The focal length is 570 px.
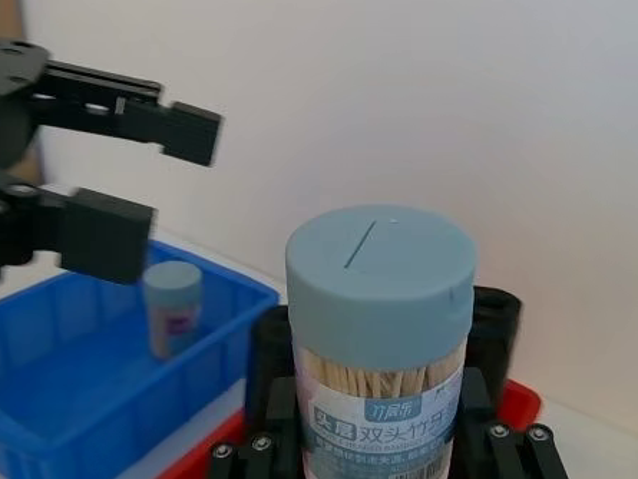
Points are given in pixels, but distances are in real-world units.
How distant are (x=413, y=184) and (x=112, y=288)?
0.311 metres

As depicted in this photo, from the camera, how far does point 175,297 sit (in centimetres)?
50.5

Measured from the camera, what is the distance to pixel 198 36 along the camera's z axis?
0.626 m

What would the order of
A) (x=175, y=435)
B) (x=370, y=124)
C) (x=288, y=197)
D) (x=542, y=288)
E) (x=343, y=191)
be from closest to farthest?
(x=175, y=435) → (x=542, y=288) → (x=370, y=124) → (x=343, y=191) → (x=288, y=197)

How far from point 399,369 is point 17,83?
129 millimetres

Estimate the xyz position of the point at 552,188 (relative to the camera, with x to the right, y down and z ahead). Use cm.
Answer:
(19.5, -4.2, 45.6)

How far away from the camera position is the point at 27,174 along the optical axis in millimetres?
877

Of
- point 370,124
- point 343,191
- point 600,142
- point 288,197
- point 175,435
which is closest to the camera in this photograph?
point 600,142

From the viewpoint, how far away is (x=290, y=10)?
0.547 metres

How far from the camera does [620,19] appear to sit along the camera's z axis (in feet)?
1.259

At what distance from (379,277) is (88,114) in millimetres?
130

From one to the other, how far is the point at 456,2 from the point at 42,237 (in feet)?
1.353

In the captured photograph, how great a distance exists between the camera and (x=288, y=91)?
58.2cm

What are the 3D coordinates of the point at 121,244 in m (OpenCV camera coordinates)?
(-0.045, 0.001, 0.134)

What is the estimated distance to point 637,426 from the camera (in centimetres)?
48.5

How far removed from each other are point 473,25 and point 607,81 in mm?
115

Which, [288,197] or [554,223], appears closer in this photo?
[554,223]

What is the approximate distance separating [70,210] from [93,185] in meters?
0.763

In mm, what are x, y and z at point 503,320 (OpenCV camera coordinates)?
(115, 50, 345)

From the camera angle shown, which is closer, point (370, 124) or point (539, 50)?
point (539, 50)

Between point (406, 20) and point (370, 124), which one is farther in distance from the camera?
point (370, 124)

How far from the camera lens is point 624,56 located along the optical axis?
0.391 m

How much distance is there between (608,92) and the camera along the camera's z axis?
40.5 cm
